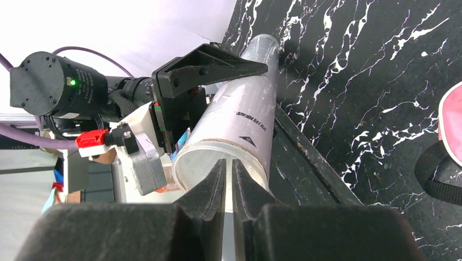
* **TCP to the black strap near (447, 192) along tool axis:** 0.035 m.
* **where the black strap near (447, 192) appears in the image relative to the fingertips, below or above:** Below.
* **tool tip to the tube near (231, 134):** 0.020 m.
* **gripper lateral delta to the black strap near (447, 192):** 0.238 m right.
